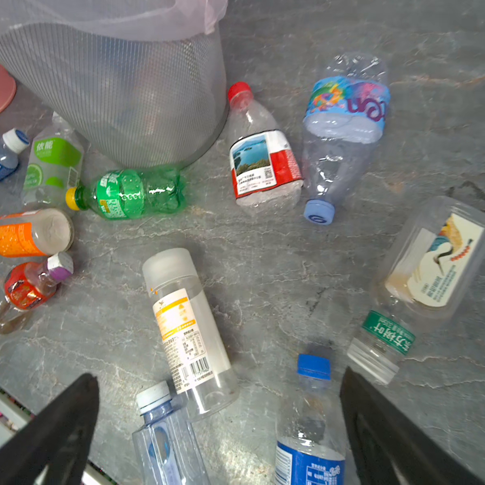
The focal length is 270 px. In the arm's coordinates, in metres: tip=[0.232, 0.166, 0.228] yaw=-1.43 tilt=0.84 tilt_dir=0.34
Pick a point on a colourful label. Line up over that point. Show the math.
Colourful label: at (342, 95)
Where the gripper would land: (261, 359)
Error right in the image ≈ 0.108 m
Error up in the image ≈ 0.264 m
Image right, in the arm's axes = (cos(yaw), sin(yaw)) = (cos(-1.43), sin(-1.43)) = (0.140, -0.990)
Image up, in the arm's axes = (-sin(yaw), cos(yaw)) = (0.990, 0.140)
Move = error right * image right + error up * image up = 0.108 * (0.140, -0.990) + 0.264 * (0.990, 0.140) = (0.276, -0.070) m
Target = tip + move = (0.232, 0.166) + (0.276, -0.070) = (0.508, 0.096) m
Distance to move = sqrt(0.276^2 + (-0.070)^2) = 0.285 m
Lined up already (within 0.02 m)? 0.285 >= 0.02, so no
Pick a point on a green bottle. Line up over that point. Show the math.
Green bottle: at (130, 194)
Where the gripper would land: (261, 359)
Error right in the image ≈ -0.145 m
Error up in the image ≈ 0.171 m
Image right, in the arm's axes = (cos(yaw), sin(yaw)) = (cos(-1.43), sin(-1.43)) = (0.140, -0.990)
Image up, in the arm's axes = (-sin(yaw), cos(yaw)) = (0.990, 0.140)
Move = error right * image right + error up * image up = -0.145 * (0.140, -0.990) + 0.171 * (0.990, 0.140) = (0.149, 0.167) m
Target = tip + move = (0.232, 0.166) + (0.149, 0.167) = (0.381, 0.333) m
Distance to move = sqrt(0.149^2 + 0.167^2) = 0.224 m
Lined up already (within 0.02 m)? 0.224 >= 0.02, so no
